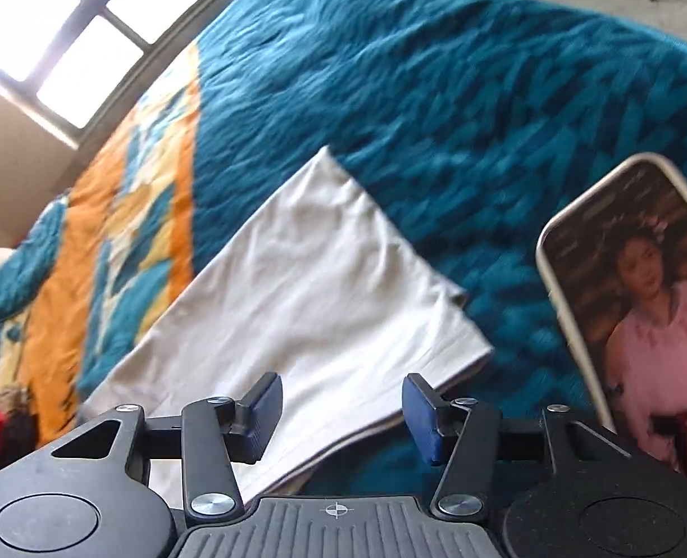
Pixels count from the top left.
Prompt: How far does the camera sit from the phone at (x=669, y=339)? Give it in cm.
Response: 13 cm

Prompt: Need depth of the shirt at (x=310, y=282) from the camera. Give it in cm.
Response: 30 cm

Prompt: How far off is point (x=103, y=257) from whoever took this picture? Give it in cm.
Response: 73 cm

